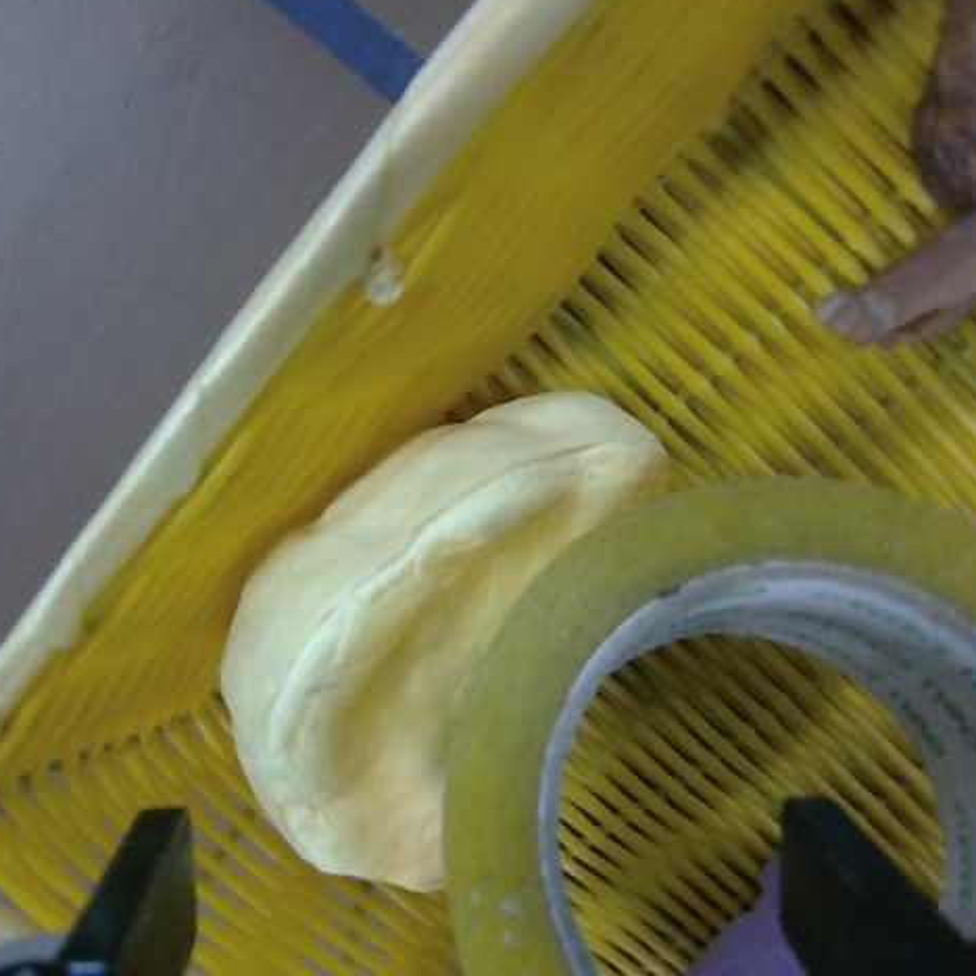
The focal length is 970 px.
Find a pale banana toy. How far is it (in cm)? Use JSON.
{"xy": [405, 643], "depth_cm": 16.6}
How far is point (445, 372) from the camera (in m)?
0.172
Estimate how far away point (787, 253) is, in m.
0.175
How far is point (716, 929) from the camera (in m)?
0.235
